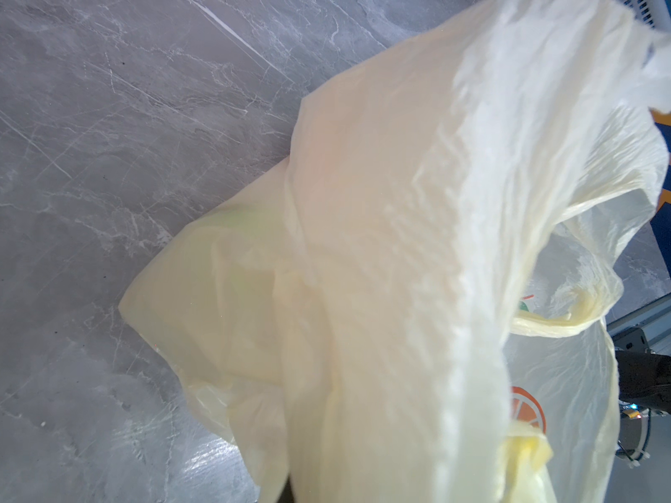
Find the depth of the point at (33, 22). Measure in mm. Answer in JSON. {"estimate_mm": 251}
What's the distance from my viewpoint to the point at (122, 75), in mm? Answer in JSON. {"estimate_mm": 269}
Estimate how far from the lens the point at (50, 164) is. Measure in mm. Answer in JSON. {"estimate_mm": 238}
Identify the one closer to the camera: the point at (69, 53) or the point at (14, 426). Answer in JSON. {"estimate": "point at (14, 426)"}
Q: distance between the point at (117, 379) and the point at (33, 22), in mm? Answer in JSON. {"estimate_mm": 316}
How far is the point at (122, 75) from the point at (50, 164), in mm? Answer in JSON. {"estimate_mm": 104}
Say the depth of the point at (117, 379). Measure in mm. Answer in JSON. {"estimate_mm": 230}
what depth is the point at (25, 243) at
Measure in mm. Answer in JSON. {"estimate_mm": 224}
